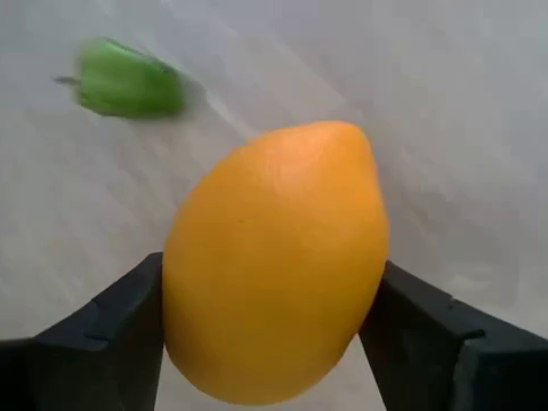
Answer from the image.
(1) To pick up the small green pepper, how wide is it across? Roughly is fine.
Solution: Around 2 centimetres
(2) please estimate depth for the small green pepper
Roughly is fine.
Solution: Around 12 centimetres
(3) How long is the small green pepper, as best you can tell? Roughly is fine.
Solution: Around 4 centimetres
